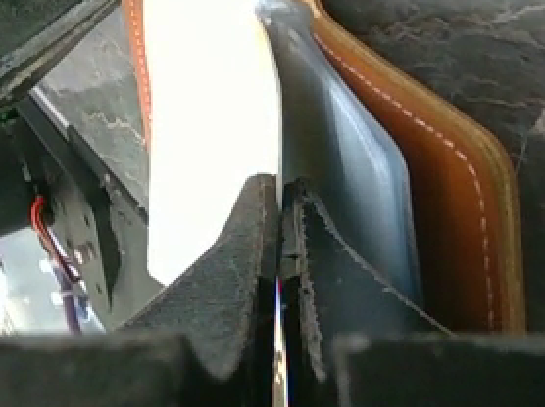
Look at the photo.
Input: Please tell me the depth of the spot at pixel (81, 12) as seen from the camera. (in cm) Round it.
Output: 21 cm or so.
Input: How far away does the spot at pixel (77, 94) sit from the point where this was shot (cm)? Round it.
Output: Maybe 33 cm.
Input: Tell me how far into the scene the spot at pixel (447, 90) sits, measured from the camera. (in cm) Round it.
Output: About 13 cm.
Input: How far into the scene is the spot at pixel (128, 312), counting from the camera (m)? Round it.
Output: Looks like 0.36 m.
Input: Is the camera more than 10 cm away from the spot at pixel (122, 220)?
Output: yes
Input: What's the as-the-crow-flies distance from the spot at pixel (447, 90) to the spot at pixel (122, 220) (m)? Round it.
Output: Approximately 0.22 m.
